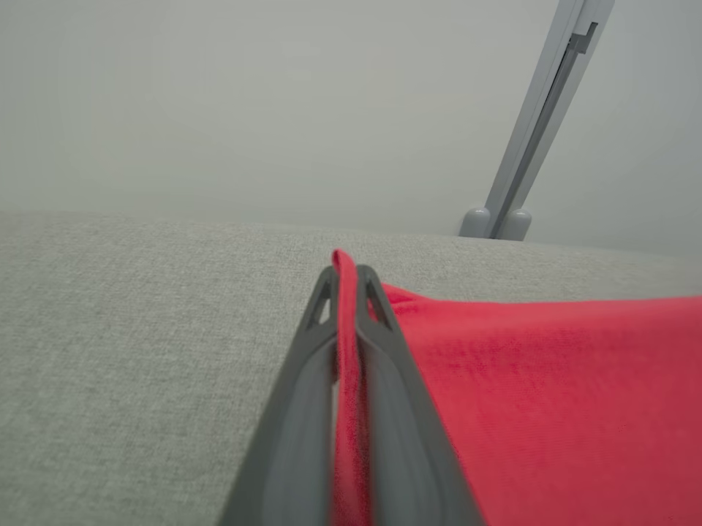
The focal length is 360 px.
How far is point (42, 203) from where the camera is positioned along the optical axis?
58.8 centimetres

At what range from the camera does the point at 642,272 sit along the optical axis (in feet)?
0.883

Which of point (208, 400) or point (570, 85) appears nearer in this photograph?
point (208, 400)

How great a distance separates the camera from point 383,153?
49.5 cm

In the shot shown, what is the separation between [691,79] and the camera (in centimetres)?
42.6

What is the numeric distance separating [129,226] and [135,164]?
0.343 m

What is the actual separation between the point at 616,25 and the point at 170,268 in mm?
544

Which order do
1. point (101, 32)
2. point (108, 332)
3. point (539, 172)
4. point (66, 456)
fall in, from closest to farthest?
point (66, 456) → point (108, 332) → point (101, 32) → point (539, 172)

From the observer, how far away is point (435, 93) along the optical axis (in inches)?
17.50

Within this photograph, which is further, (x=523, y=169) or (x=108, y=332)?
(x=523, y=169)

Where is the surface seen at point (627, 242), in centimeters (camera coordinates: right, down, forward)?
(46.7, -3.4, 58.4)

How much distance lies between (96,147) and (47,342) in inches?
18.44

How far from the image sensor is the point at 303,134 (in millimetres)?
485

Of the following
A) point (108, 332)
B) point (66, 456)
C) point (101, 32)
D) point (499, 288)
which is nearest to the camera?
point (66, 456)

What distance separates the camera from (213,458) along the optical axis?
0.130m

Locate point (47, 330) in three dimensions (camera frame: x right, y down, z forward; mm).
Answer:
(-146, 33, 170)

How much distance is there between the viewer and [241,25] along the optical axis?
407 mm

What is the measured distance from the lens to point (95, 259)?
21.6 cm

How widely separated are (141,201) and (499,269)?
0.553m

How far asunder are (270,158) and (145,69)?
187 millimetres

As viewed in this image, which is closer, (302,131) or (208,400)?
(208,400)

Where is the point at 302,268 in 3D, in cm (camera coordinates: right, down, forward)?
(-3.0, 0.3, 22.7)

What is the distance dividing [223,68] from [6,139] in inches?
14.60
